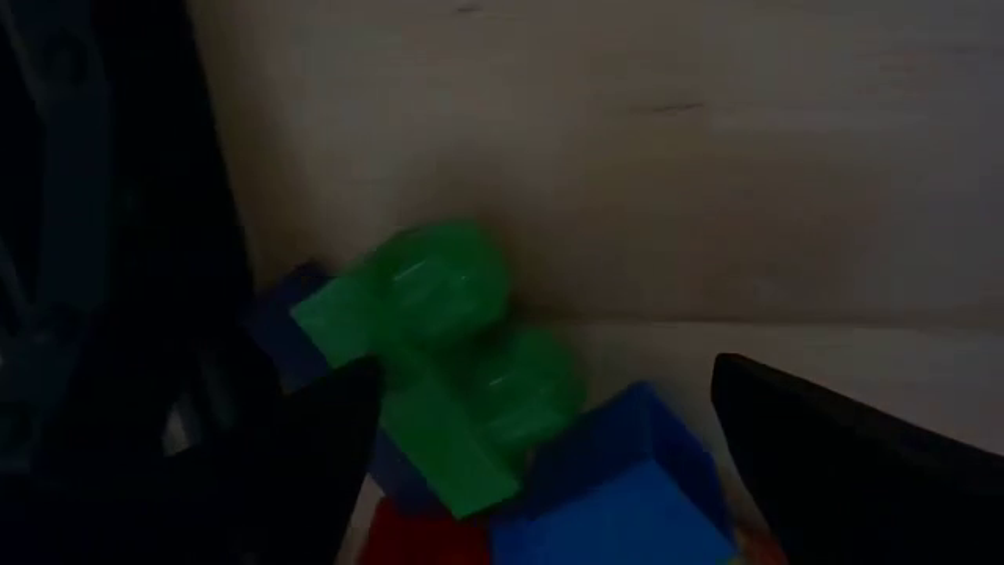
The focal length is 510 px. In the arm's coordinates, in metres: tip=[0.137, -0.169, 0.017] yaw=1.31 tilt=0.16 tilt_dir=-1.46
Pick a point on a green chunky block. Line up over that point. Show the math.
Green chunky block: pixel (447, 361)
Going straight down, the gripper lands at: (555, 351)
Error right in the picture ≈ -0.025 m
Error up in the picture ≈ -0.002 m
Picture right, in the arm's axes = (cos(yaw), sin(yaw)) = (cos(1.31), sin(1.31)) = (0.258, 0.966)
Picture up, in the arm's axes = (-sin(yaw), cos(yaw)) = (-0.966, 0.258)
Move = error right × picture right + error up × picture up = -0.025 × (0.258, 0.966) + (-0.002) × (-0.966, 0.258) = (-0.005, -0.025) m
Goal = tip + move = (0.137, -0.169) + (-0.005, -0.025) = (0.132, -0.194) m
Length of the move = √((-0.005)² + (-0.025)²) = 0.025 m
Lined up to begin with (within 0.02 m)? 0.025 ≥ 0.02, so no
